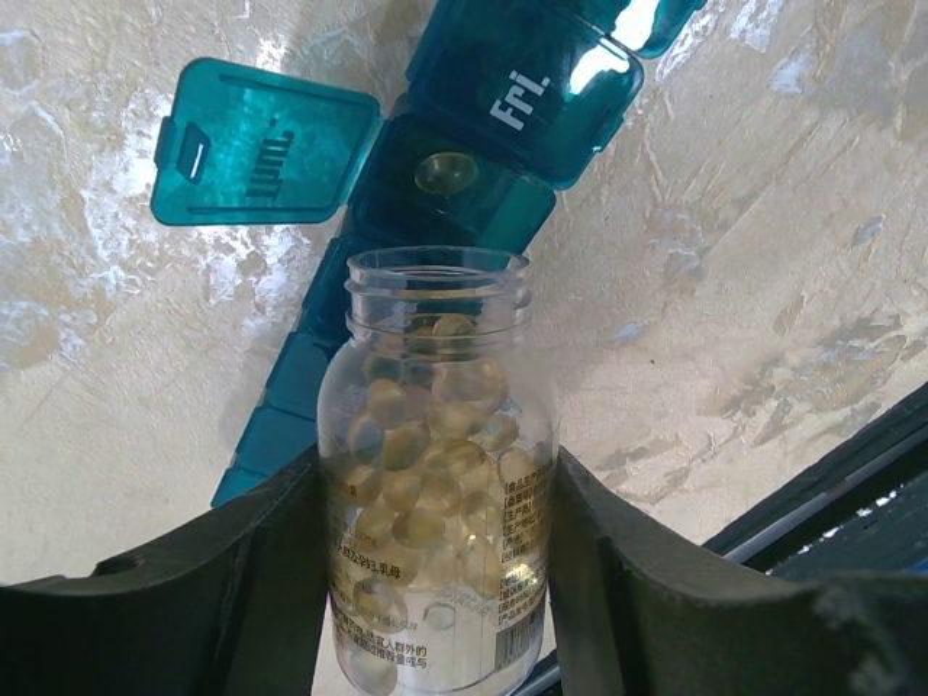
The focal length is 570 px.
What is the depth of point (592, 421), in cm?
19.6
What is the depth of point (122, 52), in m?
0.117
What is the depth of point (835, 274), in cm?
16.3
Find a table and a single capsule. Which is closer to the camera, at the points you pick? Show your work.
Table: at (754, 290), depth ≈ 16.5 cm
Single capsule: at (445, 173), depth ≈ 11.7 cm
Depths: 11.7 < 16.5
Answer: single capsule
